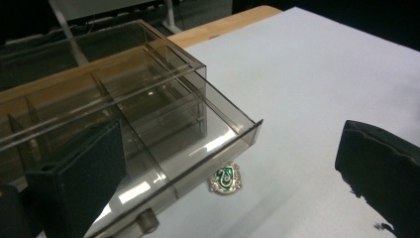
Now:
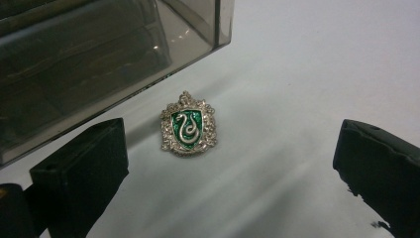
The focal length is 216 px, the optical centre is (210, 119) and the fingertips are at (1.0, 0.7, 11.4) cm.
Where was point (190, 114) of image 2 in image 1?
[226, 169]
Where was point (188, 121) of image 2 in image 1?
[225, 174]
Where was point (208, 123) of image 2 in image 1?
[236, 174]
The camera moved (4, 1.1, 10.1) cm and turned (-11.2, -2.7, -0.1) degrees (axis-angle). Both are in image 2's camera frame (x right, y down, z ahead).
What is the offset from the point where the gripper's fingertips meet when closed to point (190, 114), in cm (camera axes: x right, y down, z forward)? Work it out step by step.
Same point in image 1: (226, 169)
Lens distortion: small
Without the rotation = (226, 169) rotated by (11.2, 2.7, 0.1) degrees = (236, 126)
Disparity in x = 236 − 190 = 46 px
Pixels from centre = 236 − 210 = 26 px
Depth = (focal length × move right − pixels from centre × move ahead) ÷ disparity = (216 × 4 − 26 × 10.1) ÷ 46 = (864 − 262.6) ÷ 46 = 601.4 ÷ 46 = 13.1 cm
Right of the camera = (x − centre x) × depth ÷ focal length = (190 − 210) × 13.1 ÷ 216 = -1.2 cm
Down from the camera = (y − centre y) × depth ÷ focal length = (114 − 119) × 13.1 ÷ 216 = -0.3 cm
Offset = (right, down, depth) − fingertips = (-1.2, -0.3, 13.1) − (1.0, 0.7, 11.4) = (-2.2, -1.0, 1.7) cm
Between the fingers? no
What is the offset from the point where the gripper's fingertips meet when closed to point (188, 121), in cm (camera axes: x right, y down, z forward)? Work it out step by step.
Same point in image 1: (225, 174)
Lens distortion: small
Without the rotation = (225, 174) rotated by (11.2, 2.7, 0.1) degrees = (235, 131)
Disparity in x = 235 − 188 = 47 px
Pixels from centre = 235 − 210 = 25 px
Depth = (focal length × move right − pixels from centre × move ahead) ÷ disparity = (216 × 4 − 25 × 10.1) ÷ 47 = (864 − 252.5) ÷ 47 = 611.5 ÷ 47 = 13.0 cm
Right of the camera = (x − centre x) × depth ÷ focal length = (188 − 210) × 13.0 ÷ 216 = -1.3 cm
Down from the camera = (y − centre y) × depth ÷ focal length = (121 − 119) × 13.0 ÷ 216 = 0.1 cm
Offset = (right, down, depth) − fingertips = (-1.3, 0.1, 13.0) − (1.0, 0.7, 11.4) = (-2.3, -0.6, 1.6) cm
Between the fingers? no
